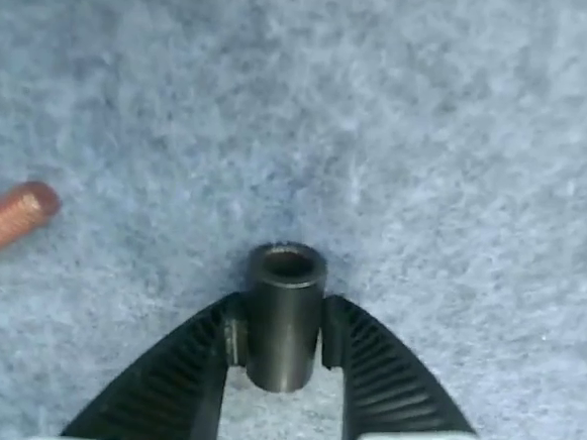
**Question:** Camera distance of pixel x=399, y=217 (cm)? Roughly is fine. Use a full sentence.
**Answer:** Relative to the camera, pixel x=399, y=217 sits at a depth of 11 cm.

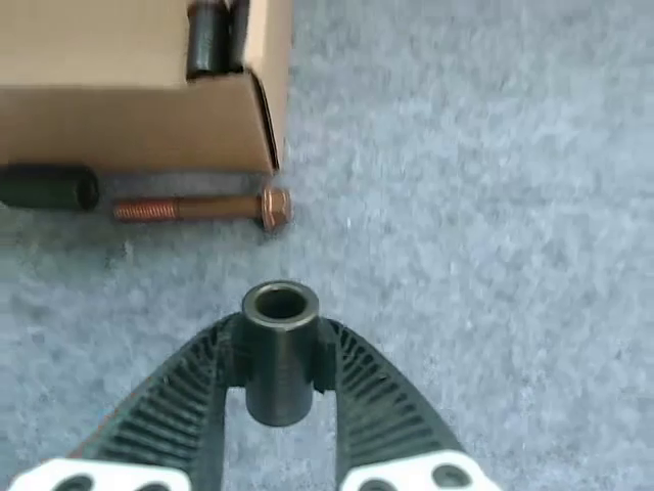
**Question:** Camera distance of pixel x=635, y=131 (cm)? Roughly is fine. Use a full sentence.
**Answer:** Relative to the camera, pixel x=635, y=131 sits at a depth of 21 cm.

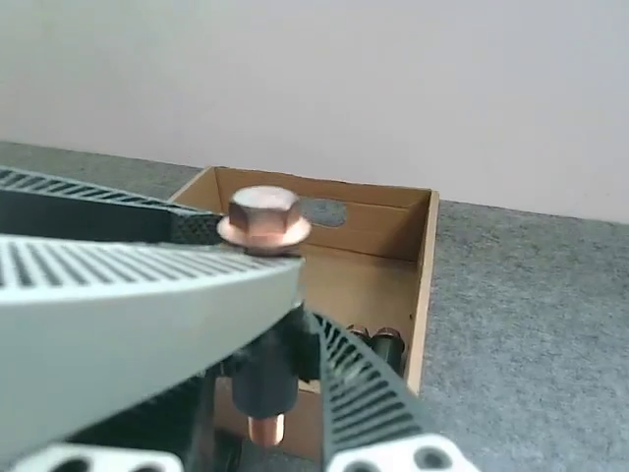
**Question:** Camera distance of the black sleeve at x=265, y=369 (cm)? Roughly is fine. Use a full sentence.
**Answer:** Relative to the camera, the black sleeve at x=265, y=369 sits at a depth of 11 cm.

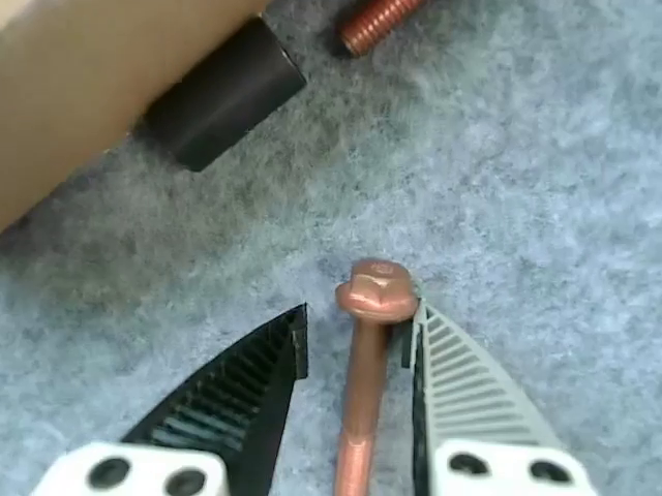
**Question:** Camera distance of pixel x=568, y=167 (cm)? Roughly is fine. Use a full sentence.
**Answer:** Relative to the camera, pixel x=568, y=167 sits at a depth of 11 cm.

